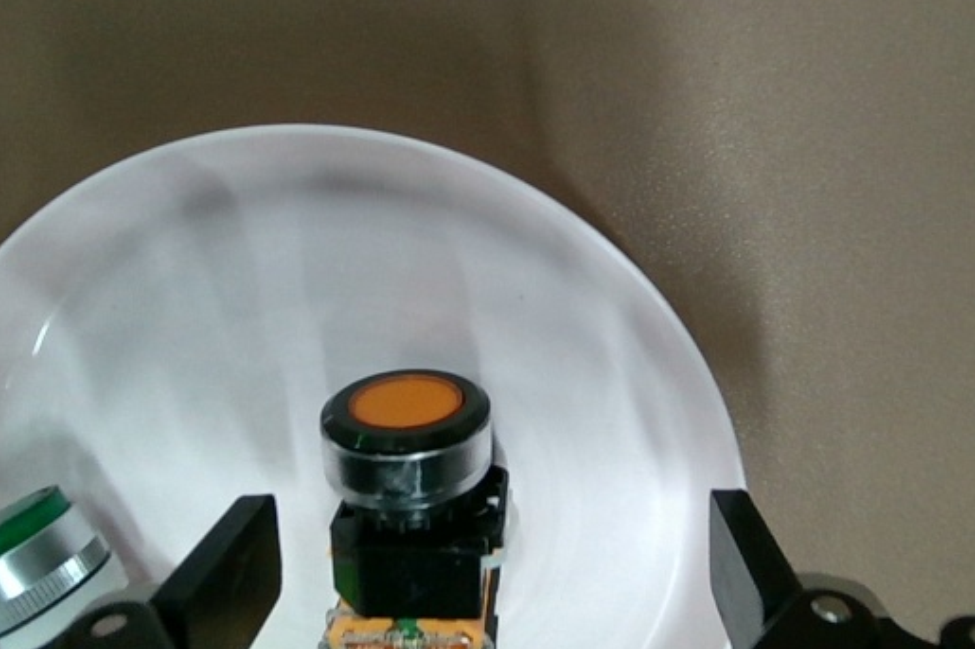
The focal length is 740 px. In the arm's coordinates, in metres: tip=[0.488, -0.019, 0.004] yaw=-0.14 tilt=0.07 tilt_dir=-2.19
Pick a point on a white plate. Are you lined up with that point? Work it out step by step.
White plate: at (557, 315)
Going straight down, the gripper lands at: (493, 506)
Gap right in the image ≈ 0.014 m
Gap up in the image ≈ 0.041 m
Image right, in the arm's axes = (cos(yaw), sin(yaw)) = (cos(-0.14), sin(-0.14)) = (0.990, -0.140)
Image up, in the arm's axes = (-sin(yaw), cos(yaw)) = (0.140, 0.990)
Move = gap right × image right + gap up × image up = 0.014 × (0.990, -0.140) + 0.041 × (0.140, 0.990) = (0.020, 0.039) m
New position = tip + move = (0.488, -0.019) + (0.020, 0.039) = (0.508, 0.020) m
Length of the move = √(0.020² + 0.039²) = 0.044 m
Lined up (within 0.02 m)? 0.044 ≥ 0.02, so no
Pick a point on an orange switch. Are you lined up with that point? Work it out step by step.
Orange switch: at (407, 513)
Going straight down, the gripper lands at: (493, 506)
Gap right in the image ≈ -0.015 m
Gap up in the image ≈ 0.009 m
Image right, in the arm's axes = (cos(yaw), sin(yaw)) = (cos(-0.14), sin(-0.14)) = (0.990, -0.140)
Image up, in the arm's axes = (-sin(yaw), cos(yaw)) = (0.140, 0.990)
Move = gap right × image right + gap up × image up = -0.015 × (0.990, -0.140) + 0.009 × (0.140, 0.990) = (-0.014, 0.011) m
New position = tip + move = (0.488, -0.019) + (-0.014, 0.011) = (0.474, -0.008) m
Length of the move = √((-0.014)² + 0.011²) = 0.018 m
Lined up (within 0.02 m)? 0.018 < 0.02, so yes
